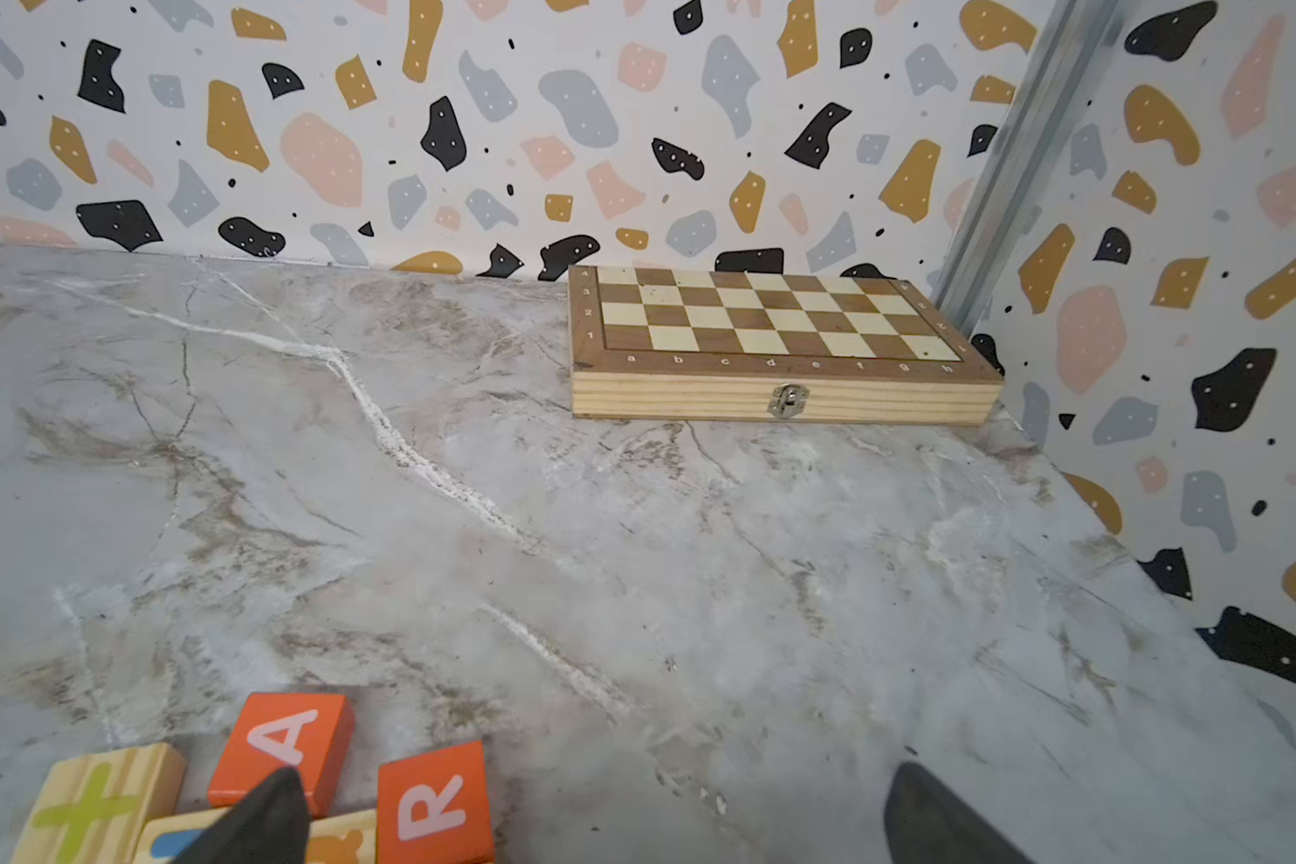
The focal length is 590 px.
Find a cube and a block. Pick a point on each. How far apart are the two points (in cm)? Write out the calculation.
Cube: at (433, 794), depth ≈ 16.6 cm
Block: at (293, 729), depth ≈ 17.5 cm
Difference across the image ≈ 4.6 cm
Depth difference = 17.5 − 16.6 = 0.9 cm
Distance = √(difference across the image² + depth difference²) = √(4.6² + 0.9²) = 4.7 cm
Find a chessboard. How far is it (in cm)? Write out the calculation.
Position in the image: (747, 346)
Edge pixels: (572, 341), (975, 349)
Span in the image = √((975 − 572)² + (349 − 341)²) = 403 px
Real span ≈ 23.5 cm
Depth = focal length × real span ÷ span in the image = 590 × 23.5 ÷ 403 = 34.4 cm
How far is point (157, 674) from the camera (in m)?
0.199
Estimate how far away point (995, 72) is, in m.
0.400
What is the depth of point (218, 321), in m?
0.366
